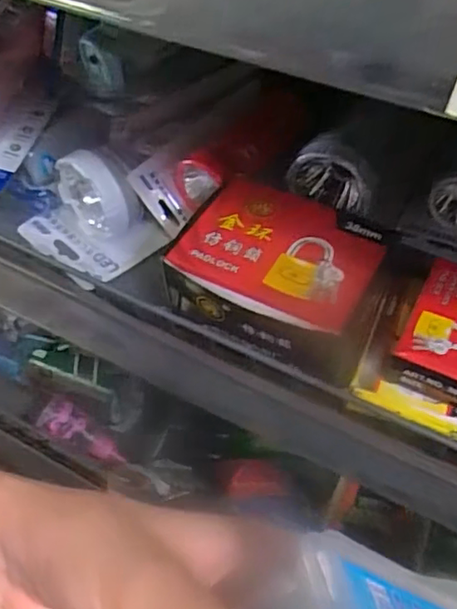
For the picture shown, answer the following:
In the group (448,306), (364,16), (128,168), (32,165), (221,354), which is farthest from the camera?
(32,165)

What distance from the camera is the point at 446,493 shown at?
0.35 metres

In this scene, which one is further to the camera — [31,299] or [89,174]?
[31,299]

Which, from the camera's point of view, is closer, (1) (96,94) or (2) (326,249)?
(2) (326,249)

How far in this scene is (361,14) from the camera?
179mm

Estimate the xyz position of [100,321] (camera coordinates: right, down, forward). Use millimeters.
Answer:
(-90, 12, 431)

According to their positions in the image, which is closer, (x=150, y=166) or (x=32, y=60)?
(x=150, y=166)

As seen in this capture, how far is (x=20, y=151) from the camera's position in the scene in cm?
46.4

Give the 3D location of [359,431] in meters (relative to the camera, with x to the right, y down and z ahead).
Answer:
(0.079, 0.077, 0.364)

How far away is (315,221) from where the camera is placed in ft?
1.21

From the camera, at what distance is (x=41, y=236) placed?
47.1 centimetres

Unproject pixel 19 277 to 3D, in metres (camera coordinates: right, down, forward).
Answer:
(-0.154, -0.019, 0.454)

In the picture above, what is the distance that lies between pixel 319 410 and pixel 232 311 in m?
0.09

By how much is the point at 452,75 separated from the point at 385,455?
0.819 ft

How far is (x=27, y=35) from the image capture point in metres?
0.49

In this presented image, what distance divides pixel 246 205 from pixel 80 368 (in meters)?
0.33

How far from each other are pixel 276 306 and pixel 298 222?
64 mm

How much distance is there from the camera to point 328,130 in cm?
43.0

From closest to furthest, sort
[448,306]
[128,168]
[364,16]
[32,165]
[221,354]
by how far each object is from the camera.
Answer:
[364,16] → [448,306] → [221,354] → [128,168] → [32,165]

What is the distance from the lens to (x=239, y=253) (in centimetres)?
35.7

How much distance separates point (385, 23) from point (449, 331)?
197 millimetres

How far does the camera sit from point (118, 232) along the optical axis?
1.488ft

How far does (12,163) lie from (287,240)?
0.23 metres
